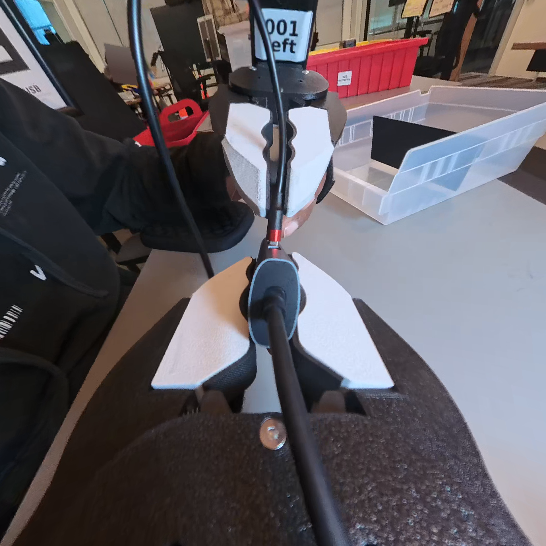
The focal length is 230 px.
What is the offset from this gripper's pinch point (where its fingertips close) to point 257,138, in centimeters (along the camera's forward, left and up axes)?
(-1.5, 0.8, 6.7)

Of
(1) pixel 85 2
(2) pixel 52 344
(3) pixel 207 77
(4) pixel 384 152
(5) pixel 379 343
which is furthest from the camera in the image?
(1) pixel 85 2

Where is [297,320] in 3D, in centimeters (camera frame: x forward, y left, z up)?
(8.4, -0.9, -1.7)

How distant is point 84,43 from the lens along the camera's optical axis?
14.583 feet

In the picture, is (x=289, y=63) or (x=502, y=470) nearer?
(x=502, y=470)

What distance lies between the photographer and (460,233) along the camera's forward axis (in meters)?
0.288

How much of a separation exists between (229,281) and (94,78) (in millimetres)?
1208

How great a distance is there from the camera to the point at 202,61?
13.920ft

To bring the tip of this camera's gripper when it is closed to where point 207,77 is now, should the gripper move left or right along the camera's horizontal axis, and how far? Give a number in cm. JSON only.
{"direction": "left", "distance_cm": 91.7}

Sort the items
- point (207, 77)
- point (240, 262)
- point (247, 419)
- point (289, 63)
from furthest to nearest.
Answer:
1. point (207, 77)
2. point (289, 63)
3. point (240, 262)
4. point (247, 419)

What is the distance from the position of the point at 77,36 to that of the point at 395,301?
288.30 inches

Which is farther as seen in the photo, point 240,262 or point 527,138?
point 527,138

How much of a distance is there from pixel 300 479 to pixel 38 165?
0.405 m

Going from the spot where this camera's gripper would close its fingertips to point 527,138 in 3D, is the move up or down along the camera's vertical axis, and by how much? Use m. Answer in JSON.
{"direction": "up", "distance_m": 0.180}

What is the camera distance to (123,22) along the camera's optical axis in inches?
171.48

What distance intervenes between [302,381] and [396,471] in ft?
0.112

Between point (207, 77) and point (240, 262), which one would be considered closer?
point (240, 262)

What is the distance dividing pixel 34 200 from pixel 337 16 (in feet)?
23.393

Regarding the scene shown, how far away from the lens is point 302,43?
16.7 cm

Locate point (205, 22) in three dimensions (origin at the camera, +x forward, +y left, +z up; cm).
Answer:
(218.3, 64.6, 238.9)

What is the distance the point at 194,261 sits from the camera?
326mm

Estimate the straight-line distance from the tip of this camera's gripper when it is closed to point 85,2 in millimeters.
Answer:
7340

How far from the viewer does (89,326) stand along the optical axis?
9.63 inches

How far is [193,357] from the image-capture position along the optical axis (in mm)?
70

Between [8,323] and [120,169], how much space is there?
0.243 m

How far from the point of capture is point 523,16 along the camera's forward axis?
3.473 metres

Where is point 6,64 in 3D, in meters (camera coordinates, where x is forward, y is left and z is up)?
(0.452, 0.527, 0.410)
